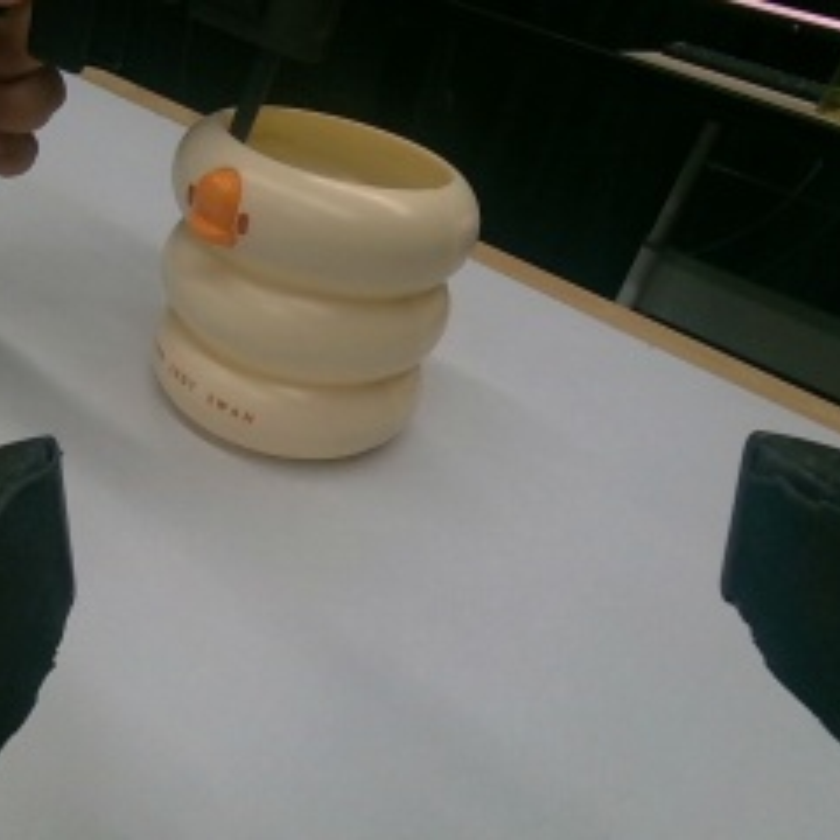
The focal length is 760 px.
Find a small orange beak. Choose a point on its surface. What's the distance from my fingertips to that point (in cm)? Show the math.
Where the fingertips would meet: at (391, 464), depth ≈ 11.2 cm
Small orange beak: at (215, 218), depth ≈ 22.1 cm
Forward = object depth - fingertip depth = 22.1 - 11.2 = 10.9 cm
Right of the fingertips ≈ -4.2 cm
Down from the fingertips ≈ -6.5 cm
Total distance = √(forward² + right² + down²) = √(10.9² + (-4.2)² + (-6.5)²) = 13.4 cm
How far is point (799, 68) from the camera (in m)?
1.35
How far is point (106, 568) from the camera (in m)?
0.21
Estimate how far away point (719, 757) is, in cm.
20.8
